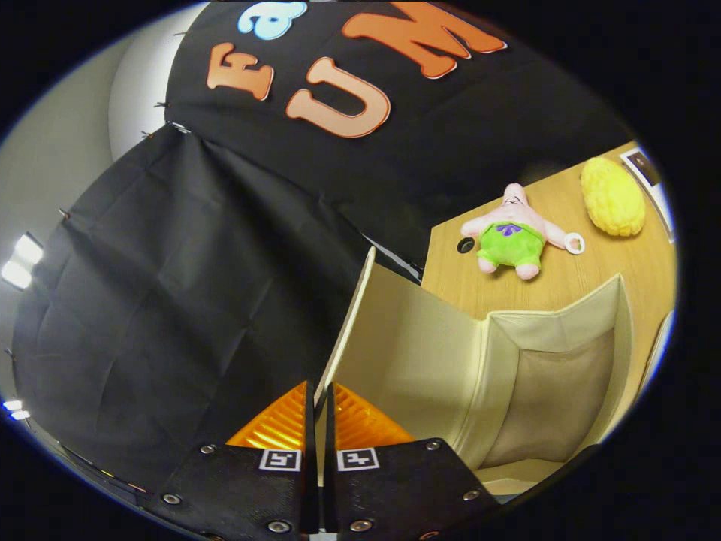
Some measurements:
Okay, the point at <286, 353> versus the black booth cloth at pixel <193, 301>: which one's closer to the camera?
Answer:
the black booth cloth at pixel <193, 301>
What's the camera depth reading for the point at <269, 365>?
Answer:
65.4 centimeters
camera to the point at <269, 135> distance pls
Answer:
74.8 centimeters
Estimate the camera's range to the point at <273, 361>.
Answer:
66.4 centimeters
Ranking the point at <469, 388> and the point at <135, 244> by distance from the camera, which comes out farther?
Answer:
the point at <135, 244>
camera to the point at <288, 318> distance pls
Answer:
73.7 centimeters
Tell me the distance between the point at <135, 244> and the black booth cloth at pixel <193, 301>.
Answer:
30.8 centimeters
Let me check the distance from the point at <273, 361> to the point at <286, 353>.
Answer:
5.3 centimeters
